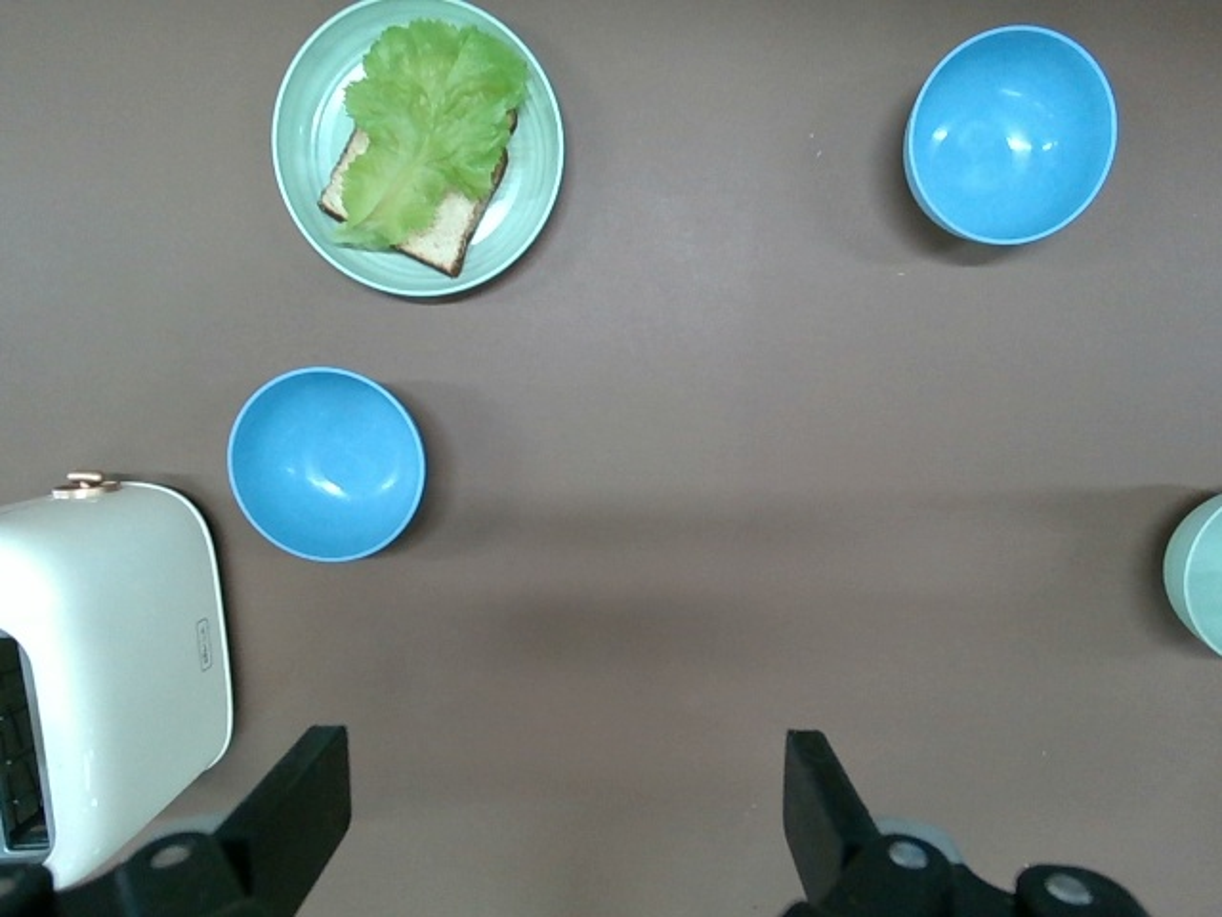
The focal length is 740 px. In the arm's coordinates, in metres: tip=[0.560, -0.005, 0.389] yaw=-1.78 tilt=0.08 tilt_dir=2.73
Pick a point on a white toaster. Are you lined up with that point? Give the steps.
White toaster: at (117, 696)
Where the gripper would land: (611, 462)
Gap right in the image ≈ -0.299 m
Gap up in the image ≈ -0.116 m
Image right, in the arm's axes = (cos(yaw), sin(yaw)) = (cos(-1.78), sin(-1.78)) = (-0.208, -0.978)
Image up, in the arm's axes = (-sin(yaw), cos(yaw)) = (0.978, -0.208)
Move = gap right · image right + gap up · image up = -0.299 · (-0.208, -0.978) + (-0.116) · (0.978, -0.208) = (-0.051, 0.317) m
Target = tip + move = (0.560, -0.005) + (-0.051, 0.317) = (0.509, 0.312) m
Distance to move = √((-0.051)² + 0.317²) = 0.321 m
Lined up (within 0.02 m)? 0.321 ≥ 0.02, so no
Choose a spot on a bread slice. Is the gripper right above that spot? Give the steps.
Bread slice: at (443, 243)
Where the gripper would land: (611, 462)
Gap right in the image ≈ -0.112 m
Gap up in the image ≈ 0.159 m
Image right, in the arm's axes = (cos(yaw), sin(yaw)) = (cos(-1.78), sin(-1.78)) = (-0.208, -0.978)
Image up, in the arm's axes = (-sin(yaw), cos(yaw)) = (0.978, -0.208)
Move = gap right · image right + gap up · image up = -0.112 · (-0.208, -0.978) + 0.159 · (0.978, -0.208) = (0.179, 0.076) m
Target = tip + move = (0.560, -0.005) + (0.179, 0.076) = (0.739, 0.071) m
Distance to move = √(0.179² + 0.076²) = 0.194 m
Lined up (within 0.02 m)? 0.194 ≥ 0.02, so no
